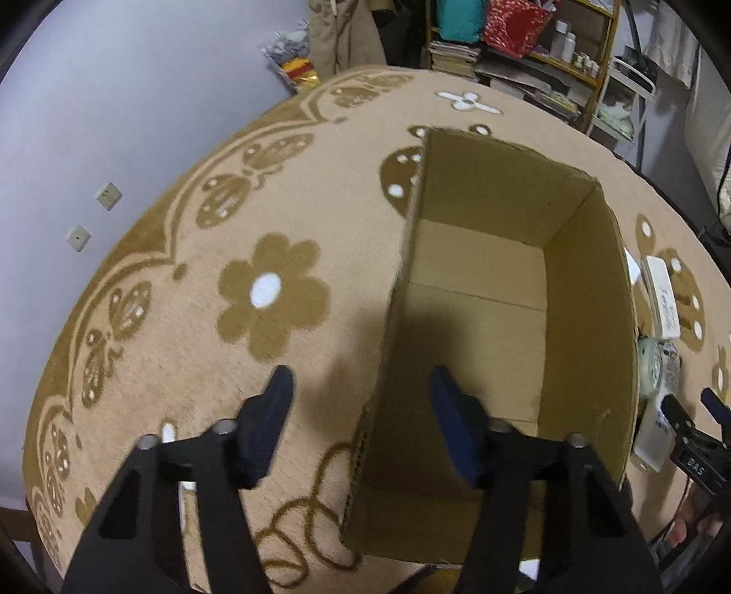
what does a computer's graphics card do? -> it renders the images and video that get shown on the screen.
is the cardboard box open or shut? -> it's open at the top.
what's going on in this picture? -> black gripper fingers are reaching over a patterned beige and brown surface with a cardboard box on it, next to a few small items, with a shelf of clutter in the background.
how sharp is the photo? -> a bit soft, gripper blurry
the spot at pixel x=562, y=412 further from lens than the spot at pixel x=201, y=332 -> no
